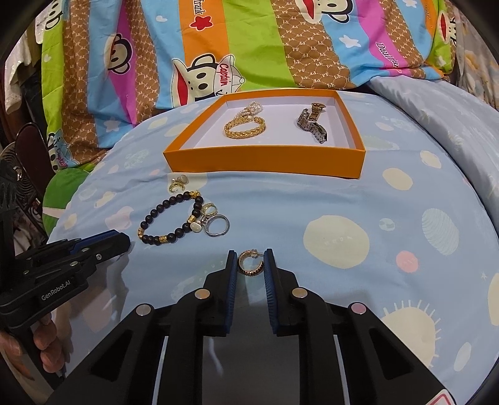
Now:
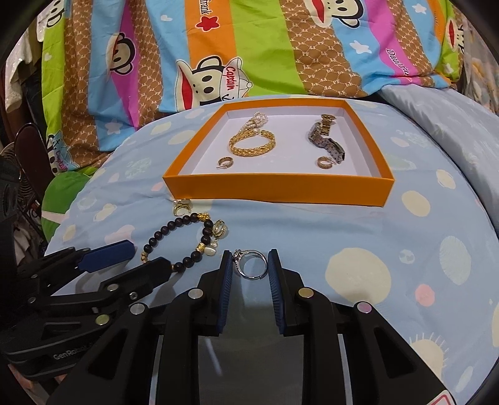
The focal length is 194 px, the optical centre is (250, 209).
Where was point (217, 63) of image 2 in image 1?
[211, 60]
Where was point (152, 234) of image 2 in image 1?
[149, 211]
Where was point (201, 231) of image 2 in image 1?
[192, 206]
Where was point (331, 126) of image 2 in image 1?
[320, 113]
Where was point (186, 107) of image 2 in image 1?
[182, 103]
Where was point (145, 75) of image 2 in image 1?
[142, 74]
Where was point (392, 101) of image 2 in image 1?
[380, 91]
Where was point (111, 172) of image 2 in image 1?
[110, 164]
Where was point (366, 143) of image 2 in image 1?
[348, 126]
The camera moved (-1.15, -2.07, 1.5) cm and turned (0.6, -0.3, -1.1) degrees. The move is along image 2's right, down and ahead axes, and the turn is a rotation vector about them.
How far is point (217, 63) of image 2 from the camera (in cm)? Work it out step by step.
Match in image 1: (211, 60)
Lens distortion: too large to triangulate
Depth by eye ≈ 40.8 cm
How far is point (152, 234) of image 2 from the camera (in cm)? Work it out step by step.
Match in image 1: (149, 211)
Lens distortion: too large to triangulate
Depth by eye ≈ 17.2 cm
